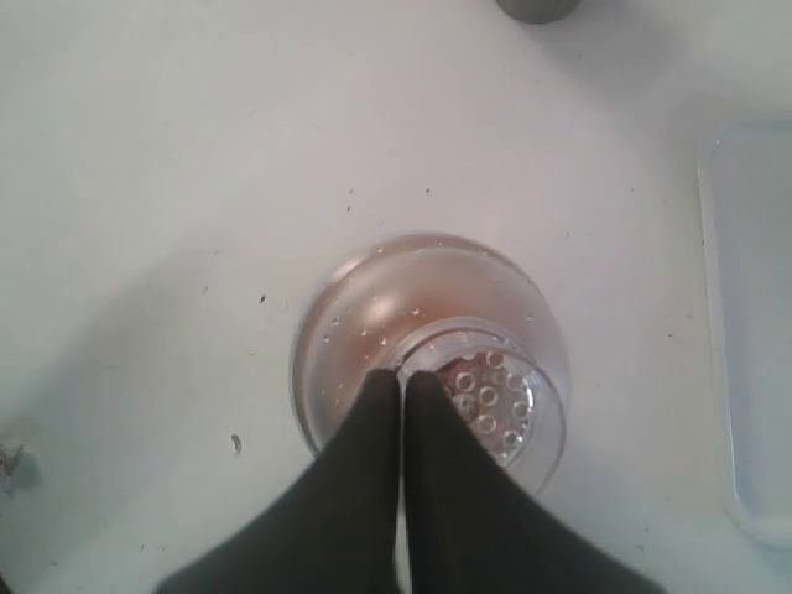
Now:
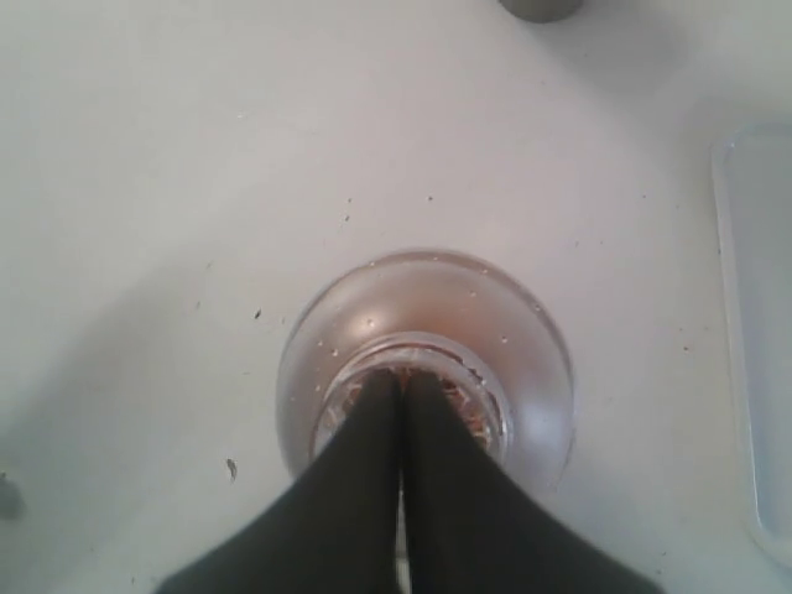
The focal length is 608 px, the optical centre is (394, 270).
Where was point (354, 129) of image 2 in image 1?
[357, 123]
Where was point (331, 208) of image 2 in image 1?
[333, 198]
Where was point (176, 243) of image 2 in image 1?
[186, 230]
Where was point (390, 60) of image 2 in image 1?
[392, 57]
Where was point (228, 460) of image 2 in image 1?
[233, 436]
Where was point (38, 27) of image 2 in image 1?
[57, 23]
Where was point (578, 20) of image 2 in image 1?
[572, 21]
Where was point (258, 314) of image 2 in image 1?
[262, 299]
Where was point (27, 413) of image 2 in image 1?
[44, 389]
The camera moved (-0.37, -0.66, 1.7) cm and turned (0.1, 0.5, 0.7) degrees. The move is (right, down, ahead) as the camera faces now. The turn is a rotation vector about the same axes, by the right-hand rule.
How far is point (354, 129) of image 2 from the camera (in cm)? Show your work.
Match in image 1: (357, 123)
Lens distortion: small
Without the rotation = (357, 123) rotated by (-0.1, -0.5, -0.7) degrees = (350, 125)
Shift in x = 350 - 354 = -4 px, too small to triangulate
Depth by eye ≈ 35.5 cm
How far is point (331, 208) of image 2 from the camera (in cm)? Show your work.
Match in image 1: (333, 198)
Lens distortion: small
Without the rotation = (333, 198) rotated by (-0.1, -0.5, -0.7) degrees = (327, 200)
Shift in y = 200 - 208 = -8 px, too small to triangulate
Depth by eye ≈ 34.7 cm
